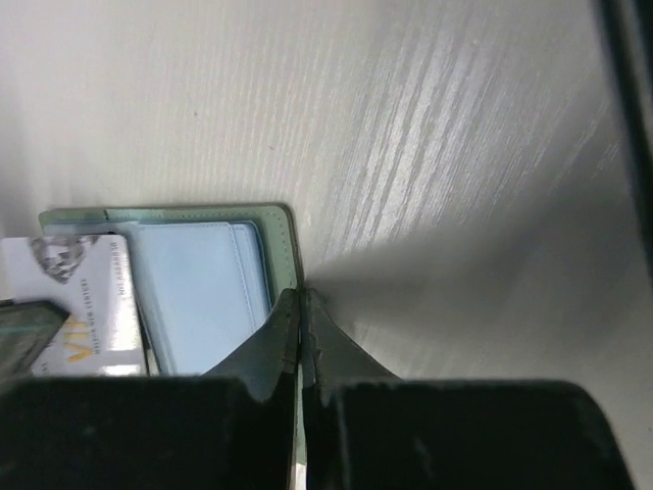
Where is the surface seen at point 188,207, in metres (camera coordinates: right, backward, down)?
(-0.053, -0.167, -0.014)

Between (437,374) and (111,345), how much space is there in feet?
0.486

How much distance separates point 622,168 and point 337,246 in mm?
76

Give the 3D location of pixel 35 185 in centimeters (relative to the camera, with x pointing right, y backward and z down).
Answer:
(-15.4, -22.4, -3.2)

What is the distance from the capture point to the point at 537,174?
10.6cm

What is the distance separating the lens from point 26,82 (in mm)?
202

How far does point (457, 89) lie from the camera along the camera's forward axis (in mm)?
109

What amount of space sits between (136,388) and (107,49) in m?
0.176

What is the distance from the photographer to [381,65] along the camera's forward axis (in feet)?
0.384

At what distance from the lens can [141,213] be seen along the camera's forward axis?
18.1 centimetres

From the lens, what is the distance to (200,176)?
161 millimetres

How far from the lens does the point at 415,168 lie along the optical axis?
0.120 metres

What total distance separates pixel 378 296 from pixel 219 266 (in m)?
0.060

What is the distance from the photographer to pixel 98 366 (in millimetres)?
204

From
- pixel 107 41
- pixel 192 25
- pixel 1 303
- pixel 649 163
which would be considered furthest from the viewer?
pixel 1 303

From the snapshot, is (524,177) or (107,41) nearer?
(524,177)

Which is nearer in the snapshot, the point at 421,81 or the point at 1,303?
the point at 421,81

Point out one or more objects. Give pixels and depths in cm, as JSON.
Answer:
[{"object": "card", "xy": [79, 296], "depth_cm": 19.2}]
